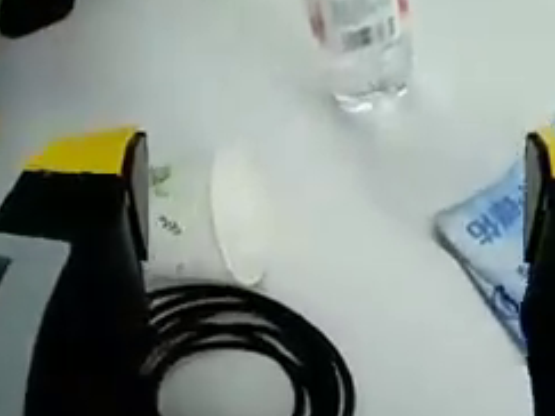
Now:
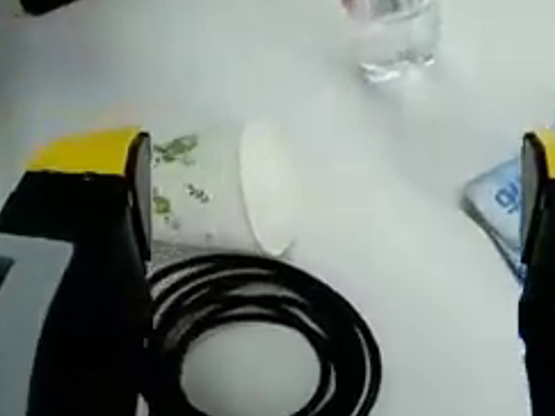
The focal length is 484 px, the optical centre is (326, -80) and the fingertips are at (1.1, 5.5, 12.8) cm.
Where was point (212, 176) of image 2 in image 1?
[184, 207]
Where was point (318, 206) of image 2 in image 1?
[290, 236]
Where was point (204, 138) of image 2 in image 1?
[176, 169]
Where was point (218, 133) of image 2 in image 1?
[189, 165]
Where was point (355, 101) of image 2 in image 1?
[327, 131]
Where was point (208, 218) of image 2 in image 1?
[180, 249]
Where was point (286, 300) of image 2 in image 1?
[260, 328]
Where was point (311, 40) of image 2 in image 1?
[283, 69]
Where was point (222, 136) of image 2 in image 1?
[194, 167]
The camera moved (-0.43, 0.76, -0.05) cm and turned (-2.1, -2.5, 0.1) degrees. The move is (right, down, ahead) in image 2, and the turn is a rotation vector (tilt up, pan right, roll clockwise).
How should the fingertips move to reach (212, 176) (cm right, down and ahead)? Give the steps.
Same point in image 1: (184, 207)
Lens distortion: too large to triangulate
Depth: about 18.5 cm
Right of the camera: about -5.0 cm
Down from the camera: about 11.1 cm
Offset = (right, down, depth) - fingertips = (-5.0, 11.1, 18.5) - (1.1, 5.5, 12.8) = (-6.1, 5.6, 5.7) cm
Between the fingers? no
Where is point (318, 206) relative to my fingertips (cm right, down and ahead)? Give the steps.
Same point in image 1: (290, 236)
Lens distortion: too large to triangulate
Depth: about 22.3 cm
Right of the camera: about -0.4 cm
Down from the camera: about 15.1 cm
Offset = (right, down, depth) - fingertips = (-0.4, 15.1, 22.3) - (1.1, 5.5, 12.8) = (-1.5, 9.6, 9.5) cm
Between the fingers? no
